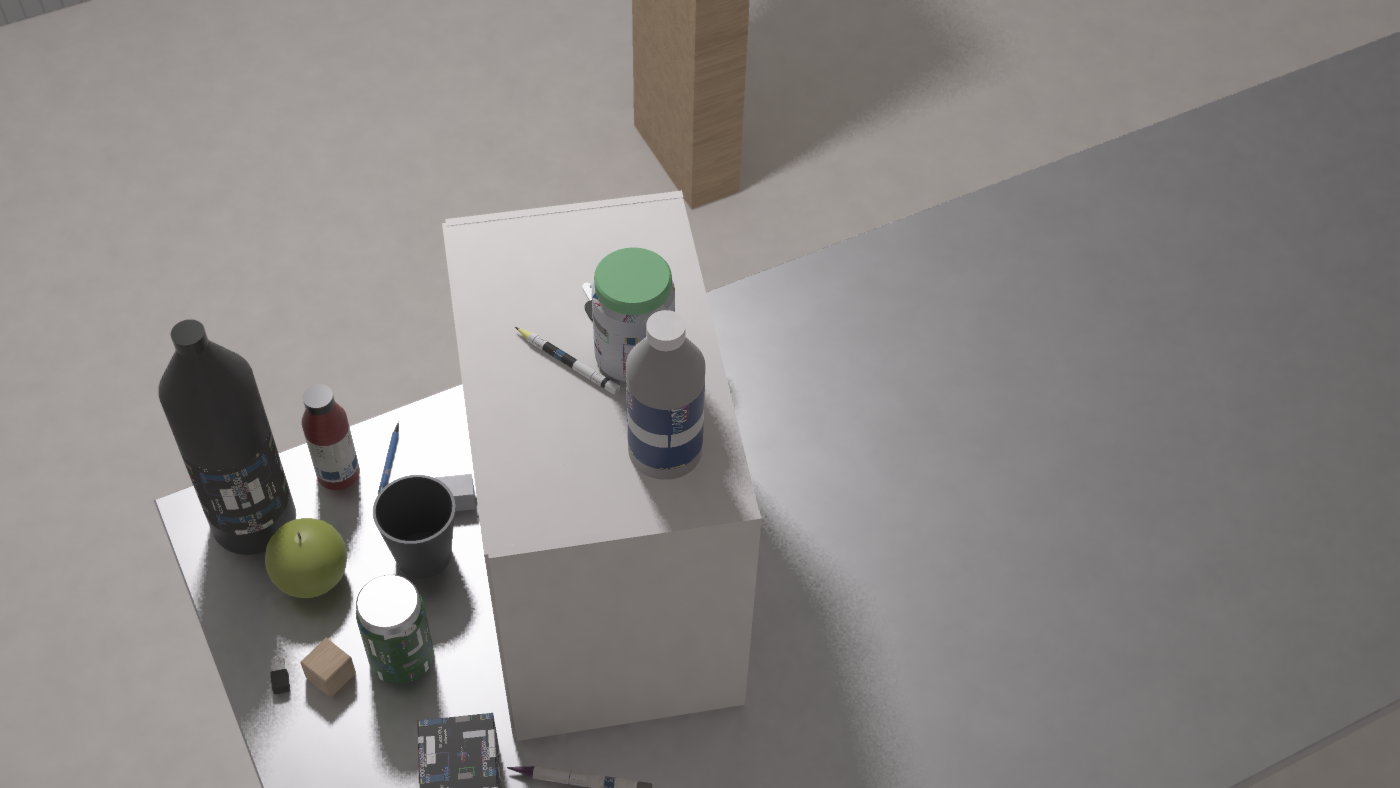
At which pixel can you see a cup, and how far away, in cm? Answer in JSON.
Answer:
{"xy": [416, 520], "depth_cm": 174.8}

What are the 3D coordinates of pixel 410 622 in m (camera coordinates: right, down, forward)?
(-0.271, 0.214, 1.584)

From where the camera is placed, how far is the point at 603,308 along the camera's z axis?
1400 mm

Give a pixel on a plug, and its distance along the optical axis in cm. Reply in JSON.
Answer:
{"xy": [279, 676], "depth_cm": 164.9}

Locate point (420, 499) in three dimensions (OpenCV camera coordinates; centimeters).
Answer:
(-28.5, 10.8, 172.6)

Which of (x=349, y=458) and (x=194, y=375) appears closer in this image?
(x=194, y=375)

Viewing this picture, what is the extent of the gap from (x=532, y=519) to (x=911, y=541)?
532 mm

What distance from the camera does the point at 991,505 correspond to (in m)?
1.800

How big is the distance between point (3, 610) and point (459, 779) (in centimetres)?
147.7

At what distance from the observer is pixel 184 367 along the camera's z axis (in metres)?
1.537

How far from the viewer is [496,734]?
159.2 centimetres

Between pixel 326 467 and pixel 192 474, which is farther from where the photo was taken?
pixel 326 467

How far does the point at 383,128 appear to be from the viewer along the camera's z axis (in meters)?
3.364

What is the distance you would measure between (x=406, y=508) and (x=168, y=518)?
259 millimetres

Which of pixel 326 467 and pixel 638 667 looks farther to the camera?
pixel 326 467

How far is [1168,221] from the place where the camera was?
2051 millimetres

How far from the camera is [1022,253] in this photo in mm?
2015

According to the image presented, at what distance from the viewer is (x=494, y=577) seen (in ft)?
4.536

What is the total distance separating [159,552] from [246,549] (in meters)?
1.119
